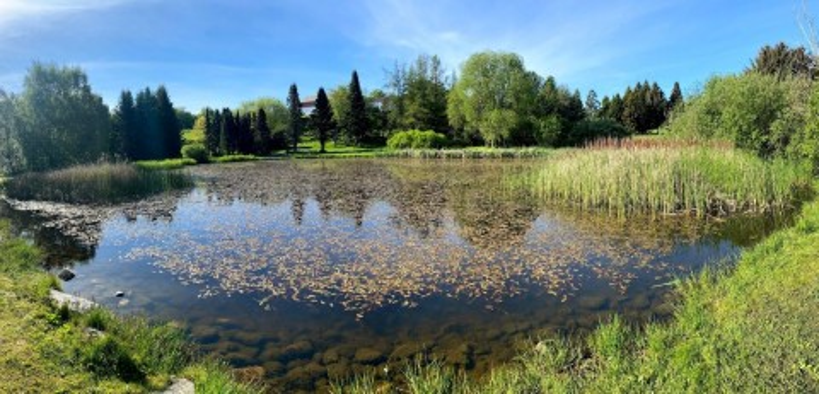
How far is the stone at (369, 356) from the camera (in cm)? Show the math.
Edges: (354, 356), (384, 356)
Real span ≈ 34.1 cm
Span in the image = 384 - 354 = 30 px
Focal length ≈ 470 px
Distance = focal length · real span / span in the image = 470 · 34.1 / 30 = 534.2 cm
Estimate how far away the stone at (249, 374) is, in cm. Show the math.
Edges: (235, 373), (265, 370)
Real span ≈ 31.9 cm
Span in the image = √((265 - 235)² + (373 - 370)²) = 30 px
Distance = focal length · real span / span in the image = 470 · 31.9 / 30 = 499.8 cm
